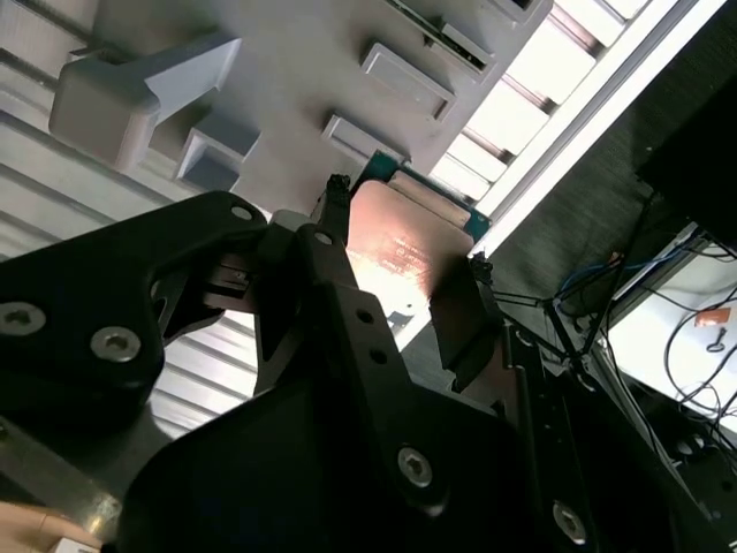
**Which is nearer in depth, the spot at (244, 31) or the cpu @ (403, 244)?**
cpu @ (403, 244)

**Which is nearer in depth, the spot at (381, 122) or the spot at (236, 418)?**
spot at (236, 418)

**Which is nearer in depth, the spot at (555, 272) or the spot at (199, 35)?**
spot at (199, 35)

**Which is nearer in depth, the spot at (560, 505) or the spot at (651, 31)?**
spot at (560, 505)

